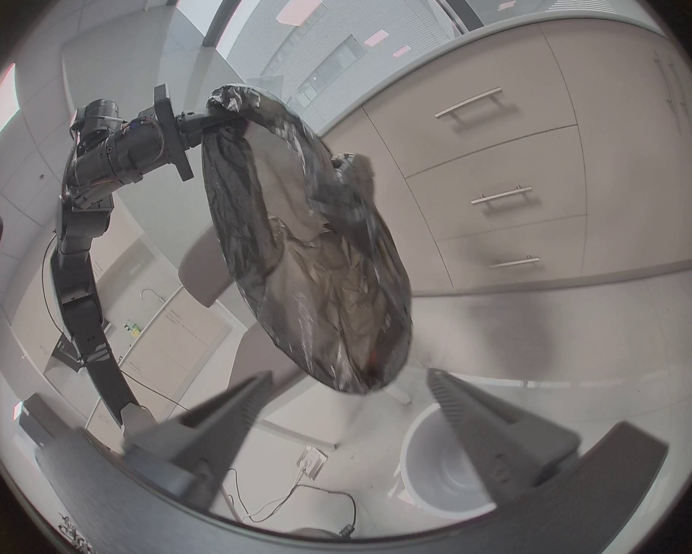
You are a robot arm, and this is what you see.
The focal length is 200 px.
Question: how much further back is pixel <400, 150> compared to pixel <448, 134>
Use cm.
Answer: 8.6

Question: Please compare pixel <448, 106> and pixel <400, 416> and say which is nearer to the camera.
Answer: pixel <448, 106>

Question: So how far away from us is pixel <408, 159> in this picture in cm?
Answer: 44.7

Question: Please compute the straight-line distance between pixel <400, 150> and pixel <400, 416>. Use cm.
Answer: 80.2

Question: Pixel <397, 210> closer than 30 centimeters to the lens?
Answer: no

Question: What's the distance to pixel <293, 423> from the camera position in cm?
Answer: 76.9

